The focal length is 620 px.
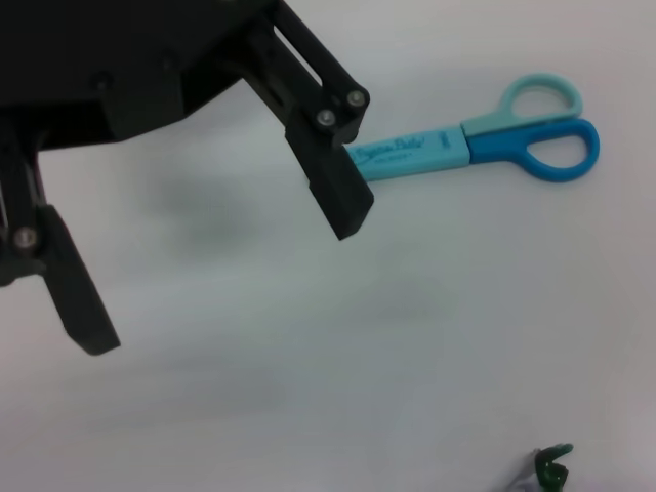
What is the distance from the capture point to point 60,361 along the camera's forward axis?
0.764 ft

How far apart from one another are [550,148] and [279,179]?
115mm

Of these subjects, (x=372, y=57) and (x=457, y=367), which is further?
(x=372, y=57)

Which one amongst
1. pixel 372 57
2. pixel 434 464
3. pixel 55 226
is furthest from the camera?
pixel 372 57

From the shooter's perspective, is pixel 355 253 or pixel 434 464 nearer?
pixel 434 464

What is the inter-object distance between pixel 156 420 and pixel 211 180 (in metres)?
0.101

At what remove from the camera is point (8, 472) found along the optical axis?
0.216 meters

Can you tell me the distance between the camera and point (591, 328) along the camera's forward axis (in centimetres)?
22.7

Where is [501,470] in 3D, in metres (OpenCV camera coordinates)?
(0.055, 0.074, 0.207)

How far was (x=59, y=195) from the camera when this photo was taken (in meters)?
0.268

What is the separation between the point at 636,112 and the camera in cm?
27.0

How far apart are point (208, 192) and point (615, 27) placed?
8.02 inches

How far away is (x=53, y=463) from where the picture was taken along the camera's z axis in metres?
0.216

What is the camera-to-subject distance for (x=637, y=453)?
20.7 cm

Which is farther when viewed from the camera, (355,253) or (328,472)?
(355,253)

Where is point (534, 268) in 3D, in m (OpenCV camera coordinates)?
(0.077, 0.008, 0.239)

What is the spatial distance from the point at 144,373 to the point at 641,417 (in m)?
0.175

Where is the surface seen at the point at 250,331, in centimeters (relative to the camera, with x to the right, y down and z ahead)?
(-3.2, 3.2, 23.4)

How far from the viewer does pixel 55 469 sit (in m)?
0.215

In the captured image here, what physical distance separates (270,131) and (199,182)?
3.9 cm

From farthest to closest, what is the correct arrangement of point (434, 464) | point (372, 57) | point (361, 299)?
point (372, 57) > point (361, 299) > point (434, 464)

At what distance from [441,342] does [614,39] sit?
0.562 ft

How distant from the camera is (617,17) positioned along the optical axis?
0.972 ft
